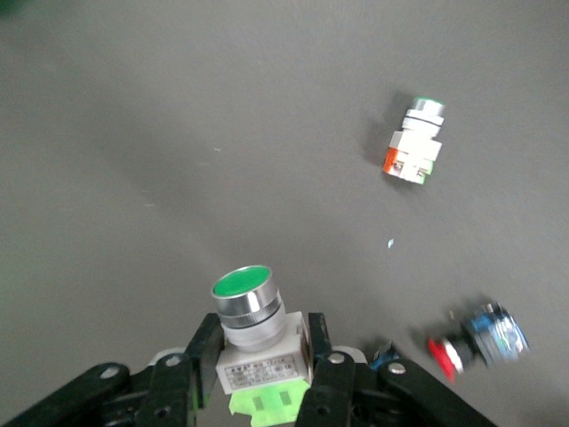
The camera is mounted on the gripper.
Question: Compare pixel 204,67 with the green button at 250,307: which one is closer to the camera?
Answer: green button at 250,307

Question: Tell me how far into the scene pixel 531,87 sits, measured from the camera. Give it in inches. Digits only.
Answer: 10.7

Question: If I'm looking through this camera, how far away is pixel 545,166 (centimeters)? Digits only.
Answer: 28.6

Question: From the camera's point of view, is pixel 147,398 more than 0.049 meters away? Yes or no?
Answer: yes

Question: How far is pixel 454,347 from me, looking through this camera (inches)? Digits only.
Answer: 12.3

